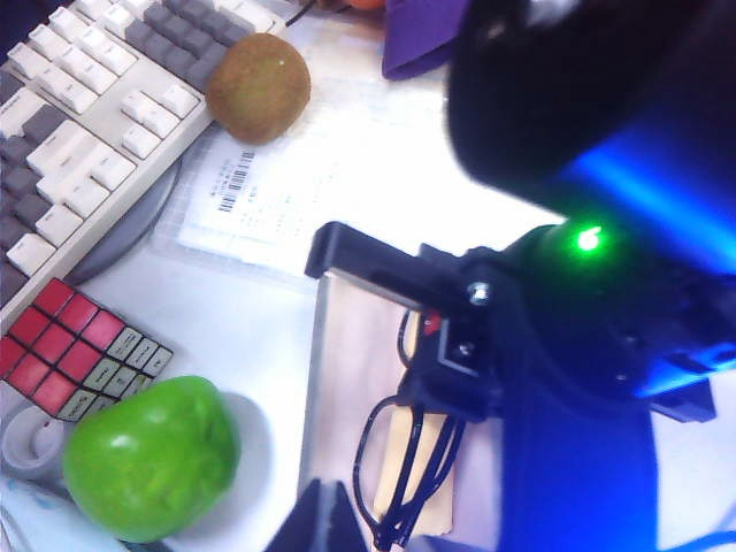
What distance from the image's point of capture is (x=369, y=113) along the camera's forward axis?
14.54 inches

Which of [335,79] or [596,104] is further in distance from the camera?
[335,79]

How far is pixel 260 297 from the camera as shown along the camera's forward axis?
0.337 m

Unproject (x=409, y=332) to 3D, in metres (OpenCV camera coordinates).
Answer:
(0.019, 0.033, 0.309)

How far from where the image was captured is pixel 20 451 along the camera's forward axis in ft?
0.987

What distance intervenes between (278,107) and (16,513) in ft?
0.885

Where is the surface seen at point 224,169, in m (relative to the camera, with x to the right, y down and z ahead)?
(-0.107, -0.076, 0.367)

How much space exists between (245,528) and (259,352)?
0.098m

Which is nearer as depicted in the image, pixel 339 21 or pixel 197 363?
pixel 197 363

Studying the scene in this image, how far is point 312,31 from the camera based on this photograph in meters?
0.406

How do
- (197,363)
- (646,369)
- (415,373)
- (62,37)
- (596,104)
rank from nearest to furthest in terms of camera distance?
1. (596,104)
2. (646,369)
3. (415,373)
4. (197,363)
5. (62,37)

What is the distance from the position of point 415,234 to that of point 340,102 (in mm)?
118

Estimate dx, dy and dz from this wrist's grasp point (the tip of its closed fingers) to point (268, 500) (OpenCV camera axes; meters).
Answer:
(-0.052, 0.087, 0.198)

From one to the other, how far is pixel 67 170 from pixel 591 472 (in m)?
0.343

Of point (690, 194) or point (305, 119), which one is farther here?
point (305, 119)

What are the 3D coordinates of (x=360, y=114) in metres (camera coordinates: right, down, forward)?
(-0.012, -0.115, 0.370)

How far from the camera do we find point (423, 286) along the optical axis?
6.34 inches

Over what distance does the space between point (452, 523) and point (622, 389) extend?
0.163 meters

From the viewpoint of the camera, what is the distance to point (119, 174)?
1.114 feet

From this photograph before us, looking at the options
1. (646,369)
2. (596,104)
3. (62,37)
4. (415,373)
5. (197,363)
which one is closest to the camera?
(596,104)

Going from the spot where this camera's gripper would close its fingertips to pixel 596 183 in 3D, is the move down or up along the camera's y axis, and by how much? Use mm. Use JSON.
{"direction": "up", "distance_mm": 52}

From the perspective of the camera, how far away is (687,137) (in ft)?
0.221

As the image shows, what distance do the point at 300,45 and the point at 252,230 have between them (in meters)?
0.158

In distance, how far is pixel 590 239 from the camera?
0.464 feet

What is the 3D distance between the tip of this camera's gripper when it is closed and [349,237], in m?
0.075

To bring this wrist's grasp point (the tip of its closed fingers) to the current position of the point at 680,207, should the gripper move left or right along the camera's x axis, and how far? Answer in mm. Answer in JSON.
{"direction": "right", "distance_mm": 55}

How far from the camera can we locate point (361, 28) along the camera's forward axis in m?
0.400
